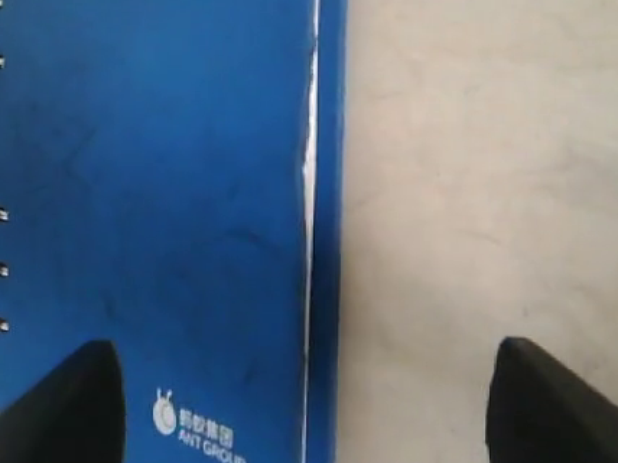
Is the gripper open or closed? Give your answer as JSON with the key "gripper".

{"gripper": "open"}

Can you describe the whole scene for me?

A blue notebook or folder with small metallic loops along its left edge lies on a pale, mottled surface. White printing, including a small logo, is on the lower part of its cover, and a shiny strip runs down near its right edge. Two dark, blurry gripper fingers show at the bottom corners.

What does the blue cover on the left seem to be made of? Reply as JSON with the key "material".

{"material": "plastic or coated card"}

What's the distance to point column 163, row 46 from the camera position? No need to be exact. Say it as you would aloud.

Eighteen centimetres.

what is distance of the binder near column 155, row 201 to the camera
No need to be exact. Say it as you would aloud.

Nineteen centimetres.

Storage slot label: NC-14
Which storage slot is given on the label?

The storage slot is NC-14.

